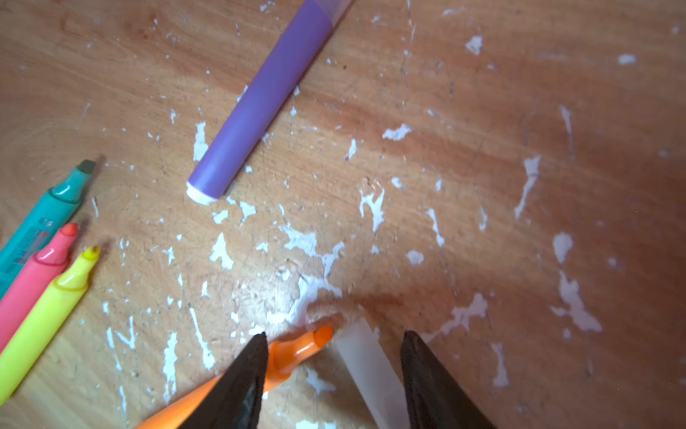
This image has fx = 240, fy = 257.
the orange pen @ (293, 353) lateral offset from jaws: 1.6 cm to the left
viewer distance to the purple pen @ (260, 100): 10.7 cm
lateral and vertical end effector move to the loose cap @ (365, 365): 1.4 cm to the right, 1.4 cm down
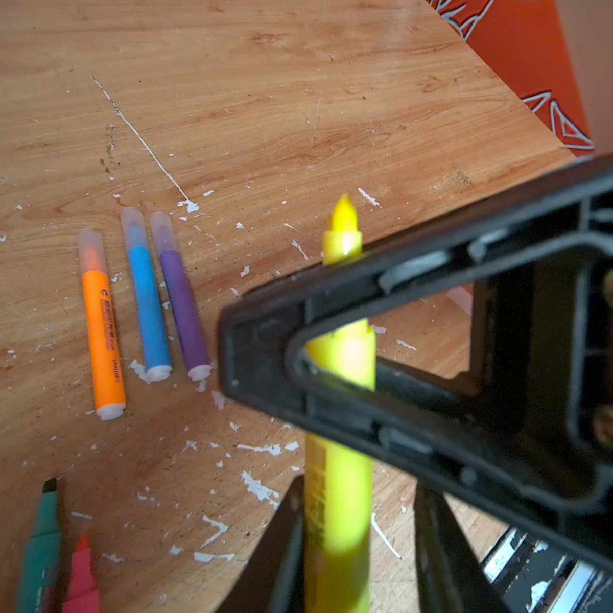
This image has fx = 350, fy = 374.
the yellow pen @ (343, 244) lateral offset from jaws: 0.2 cm to the left
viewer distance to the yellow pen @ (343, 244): 7.0 cm
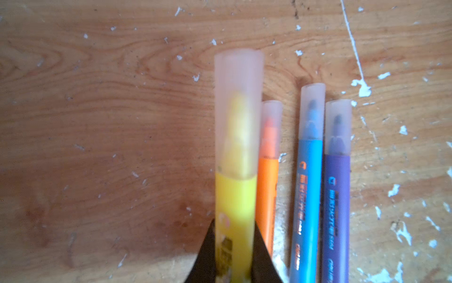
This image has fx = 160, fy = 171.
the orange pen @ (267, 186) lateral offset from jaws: 2.5 cm to the right
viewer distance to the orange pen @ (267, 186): 10.1 cm
